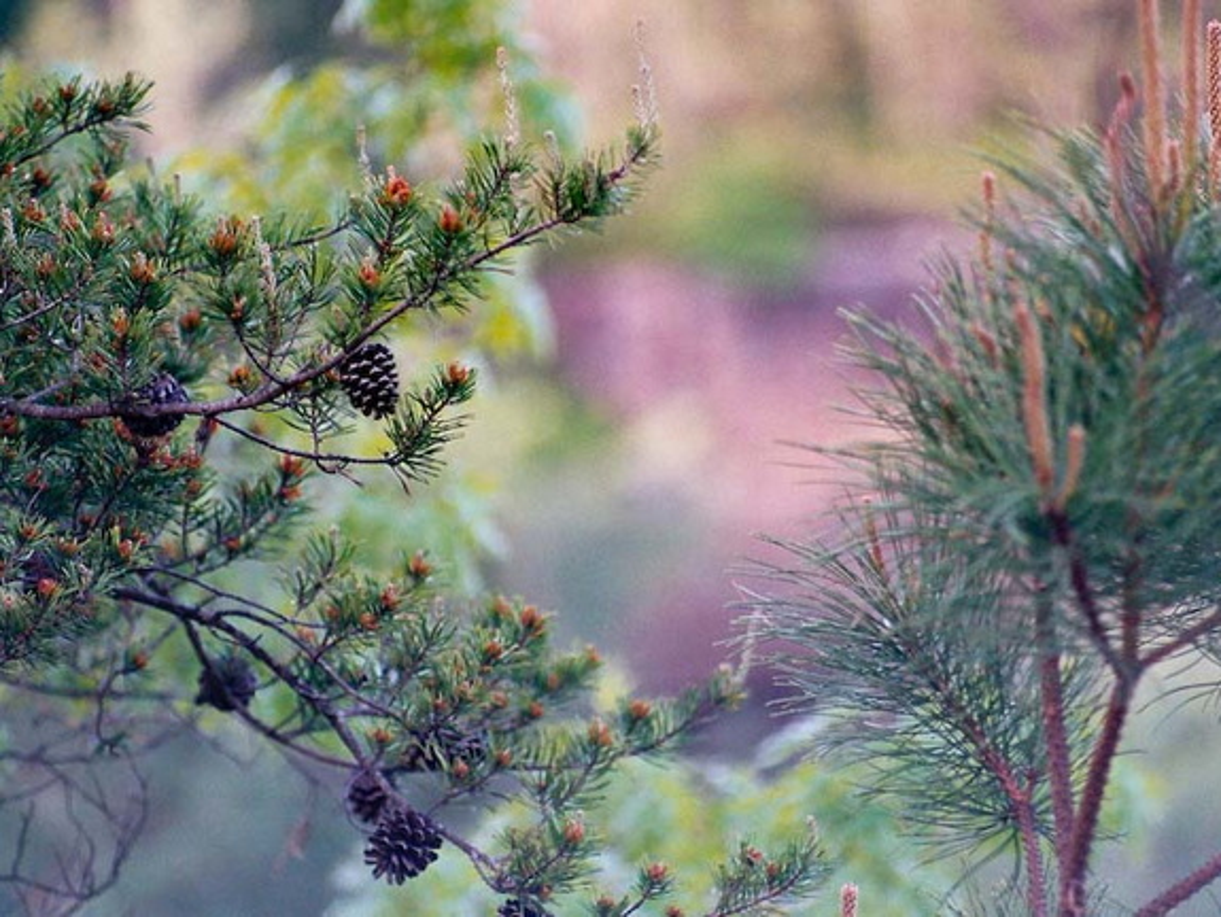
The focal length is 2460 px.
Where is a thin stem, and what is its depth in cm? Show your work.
Position in the image: (1054, 729)
Edges: (1043, 597), (1062, 873)
Apparent size = sqrt((1062 - 1043)**2 + (873 - 597)**2) = 277 px
True size ~ 15.8 cm
Depth = focal length * true size / apparent size = 2460 * 15.8 / 277 = 140.3 cm
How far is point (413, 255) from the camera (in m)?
1.455
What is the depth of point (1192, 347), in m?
1.305
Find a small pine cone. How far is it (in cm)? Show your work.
Position in the image: (402, 845)
Edges: (379, 877), (423, 816)
Apparent size = sqrt((423 - 379)**2 + (877 - 816)**2) = 75 px
True size ~ 4.9 cm
Depth = focal length * true size / apparent size = 2460 * 4.9 / 75 = 160.7 cm
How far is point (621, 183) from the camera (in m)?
1.441
